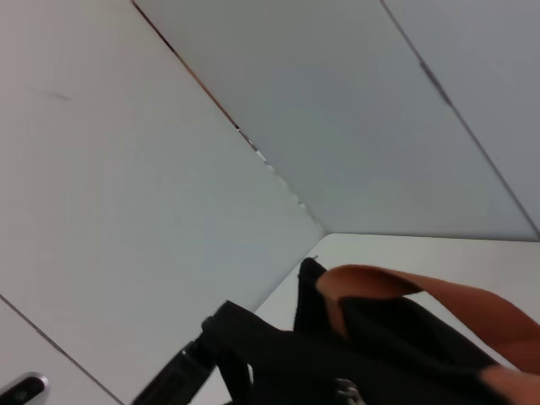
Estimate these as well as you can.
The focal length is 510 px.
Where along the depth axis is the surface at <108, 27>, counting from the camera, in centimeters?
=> 70.2 cm
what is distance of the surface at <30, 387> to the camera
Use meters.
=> 0.686 m
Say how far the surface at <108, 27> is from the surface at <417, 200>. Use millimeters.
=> 470 mm
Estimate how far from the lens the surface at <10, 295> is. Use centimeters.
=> 67.3 cm
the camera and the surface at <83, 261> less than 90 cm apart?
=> Yes
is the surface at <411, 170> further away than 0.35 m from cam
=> Yes
